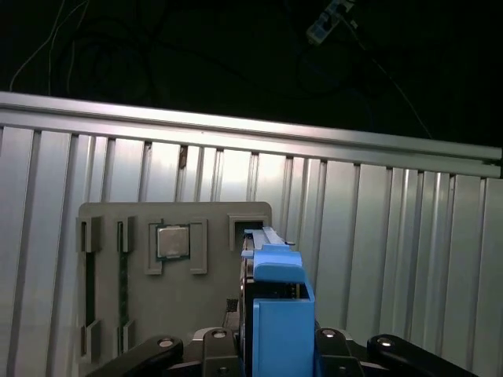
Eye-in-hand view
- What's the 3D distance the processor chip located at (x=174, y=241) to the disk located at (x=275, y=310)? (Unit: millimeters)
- 236 millimeters.
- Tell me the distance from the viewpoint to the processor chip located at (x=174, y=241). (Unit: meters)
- 0.328 meters.
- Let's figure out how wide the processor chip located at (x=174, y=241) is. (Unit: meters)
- 0.032 meters.
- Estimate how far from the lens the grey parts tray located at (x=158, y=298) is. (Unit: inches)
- 13.1 inches.
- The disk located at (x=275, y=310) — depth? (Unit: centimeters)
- 11.0 centimeters.
